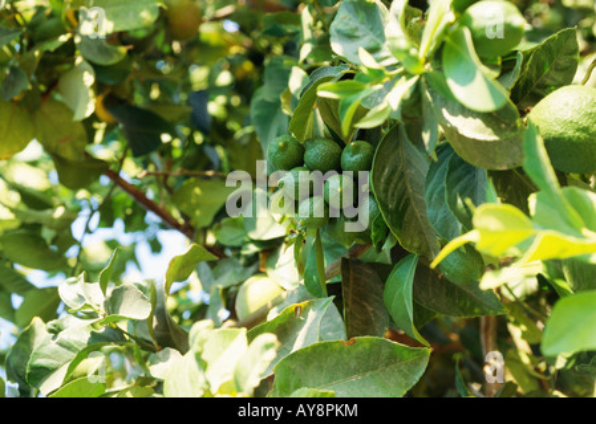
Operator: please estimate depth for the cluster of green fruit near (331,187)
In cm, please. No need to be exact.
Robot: 72 centimetres.
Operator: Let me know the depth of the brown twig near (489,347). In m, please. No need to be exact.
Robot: 1.07 metres.
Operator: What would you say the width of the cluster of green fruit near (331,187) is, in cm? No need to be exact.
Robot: 8 centimetres.
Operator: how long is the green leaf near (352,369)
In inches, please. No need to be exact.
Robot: 4 inches.
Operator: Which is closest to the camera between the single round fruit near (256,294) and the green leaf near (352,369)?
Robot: The green leaf.
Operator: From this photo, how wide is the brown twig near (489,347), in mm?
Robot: 17 millimetres.
